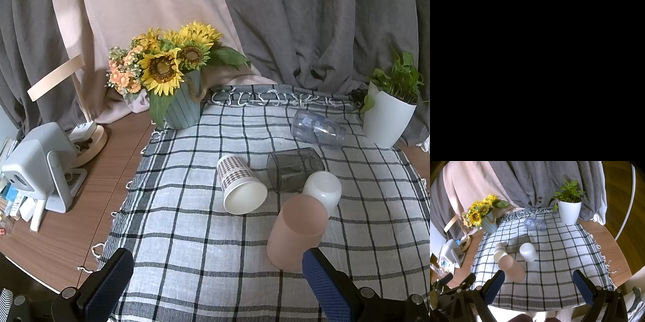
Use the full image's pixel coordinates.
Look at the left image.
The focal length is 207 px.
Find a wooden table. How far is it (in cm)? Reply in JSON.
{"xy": [93, 198], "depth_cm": 42.6}
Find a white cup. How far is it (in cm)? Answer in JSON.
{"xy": [322, 190], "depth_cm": 28.7}
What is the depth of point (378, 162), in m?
0.387
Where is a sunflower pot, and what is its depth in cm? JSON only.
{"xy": [183, 108], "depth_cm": 47.9}
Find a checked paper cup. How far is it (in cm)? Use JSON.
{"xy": [240, 185], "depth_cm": 30.8}
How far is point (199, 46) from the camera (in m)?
0.346
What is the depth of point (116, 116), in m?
0.643
